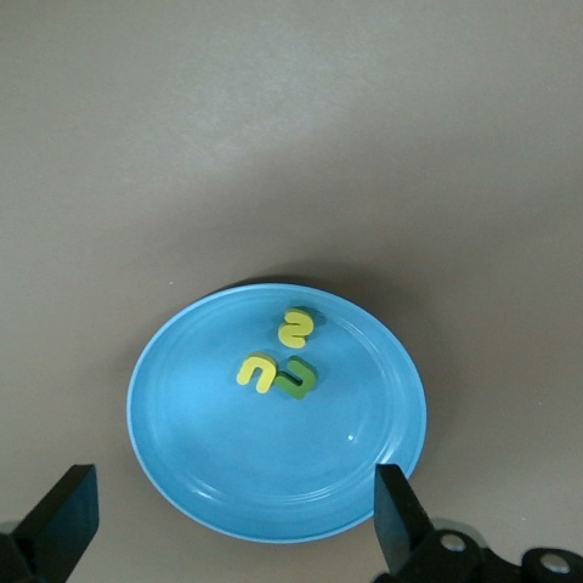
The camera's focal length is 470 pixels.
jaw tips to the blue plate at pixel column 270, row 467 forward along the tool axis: 0.17 m.
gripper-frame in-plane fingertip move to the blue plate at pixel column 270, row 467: 0.01 m right; 0.08 m down.
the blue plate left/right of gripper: Right.
